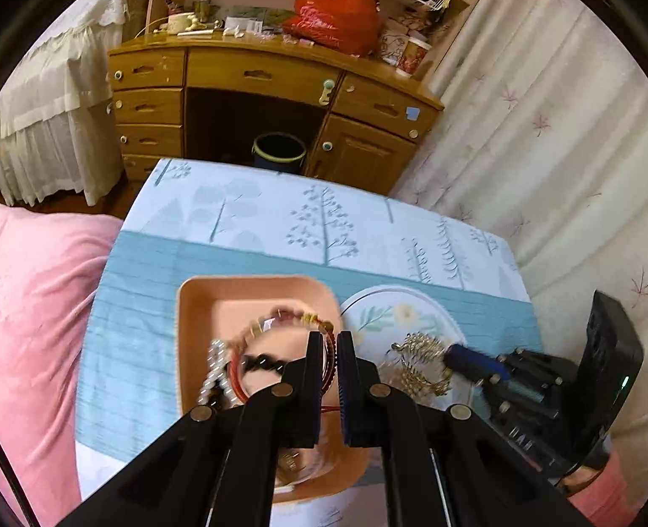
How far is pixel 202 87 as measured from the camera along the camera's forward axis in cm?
63.0

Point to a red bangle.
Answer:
(326,368)

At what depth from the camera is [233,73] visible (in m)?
0.607

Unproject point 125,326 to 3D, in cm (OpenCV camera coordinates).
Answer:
(-18.4, 5.6, 18.3)

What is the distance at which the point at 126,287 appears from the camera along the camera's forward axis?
0.661 feet

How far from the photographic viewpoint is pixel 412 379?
0.232m

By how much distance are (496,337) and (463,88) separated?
2.466 ft

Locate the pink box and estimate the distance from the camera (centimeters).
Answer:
(191, 326), 19.2 centimeters

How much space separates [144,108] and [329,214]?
2.909ft

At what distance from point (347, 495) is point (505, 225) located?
0.618 metres

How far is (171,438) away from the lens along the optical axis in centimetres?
5.0

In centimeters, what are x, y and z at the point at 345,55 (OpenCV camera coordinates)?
(7.4, -72.2, 68.3)

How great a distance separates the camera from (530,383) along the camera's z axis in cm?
14.9

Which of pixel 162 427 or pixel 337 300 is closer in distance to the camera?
pixel 162 427

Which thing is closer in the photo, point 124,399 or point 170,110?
point 124,399

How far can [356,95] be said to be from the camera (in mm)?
683

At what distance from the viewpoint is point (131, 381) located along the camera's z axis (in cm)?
16.1

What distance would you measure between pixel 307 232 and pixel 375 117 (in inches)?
25.68

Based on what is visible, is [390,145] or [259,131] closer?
[390,145]
